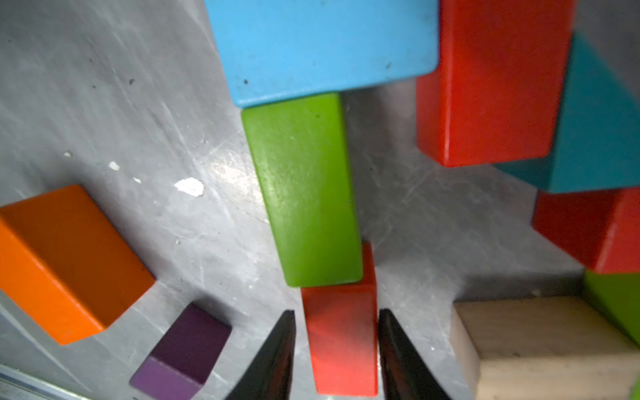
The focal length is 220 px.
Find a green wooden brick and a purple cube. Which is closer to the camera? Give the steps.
Green wooden brick: at (296, 139), depth ~ 6.7 cm
Purple cube: at (174, 371), depth ~ 10.6 cm
Comparison: 6.7 < 10.6
Closer: green wooden brick
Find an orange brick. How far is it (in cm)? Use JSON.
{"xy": [74, 275], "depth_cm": 9.6}
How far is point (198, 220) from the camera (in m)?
0.112
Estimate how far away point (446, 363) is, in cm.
13.5
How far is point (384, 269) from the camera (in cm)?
11.5
